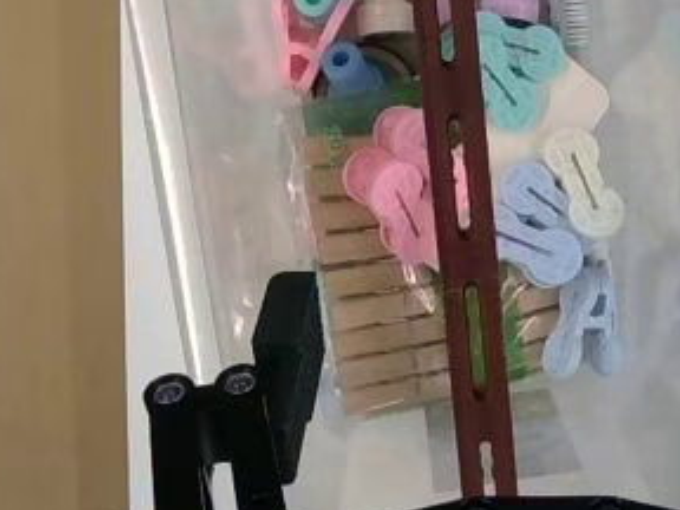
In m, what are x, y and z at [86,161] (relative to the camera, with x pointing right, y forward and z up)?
(-0.130, 0.498, 0.049)

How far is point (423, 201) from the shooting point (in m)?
0.415

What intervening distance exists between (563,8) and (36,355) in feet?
1.087

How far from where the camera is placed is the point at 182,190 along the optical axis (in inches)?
12.00

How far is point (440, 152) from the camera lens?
0.266 metres

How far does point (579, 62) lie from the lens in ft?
1.381

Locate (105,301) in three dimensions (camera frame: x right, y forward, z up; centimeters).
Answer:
(-12.3, 51.5, -2.4)

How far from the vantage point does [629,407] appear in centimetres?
43.9

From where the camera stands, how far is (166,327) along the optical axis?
0.504m

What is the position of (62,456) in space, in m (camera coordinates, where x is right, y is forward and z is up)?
(-0.150, 0.536, -0.110)

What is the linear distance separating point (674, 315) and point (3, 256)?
1.141ft

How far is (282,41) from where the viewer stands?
1.442 ft

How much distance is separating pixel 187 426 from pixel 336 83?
0.303 meters

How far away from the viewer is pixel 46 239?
51.0cm

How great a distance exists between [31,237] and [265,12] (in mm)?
178

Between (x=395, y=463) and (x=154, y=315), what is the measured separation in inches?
5.93

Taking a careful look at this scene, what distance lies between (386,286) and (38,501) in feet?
0.805

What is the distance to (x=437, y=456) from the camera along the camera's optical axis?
1.484ft
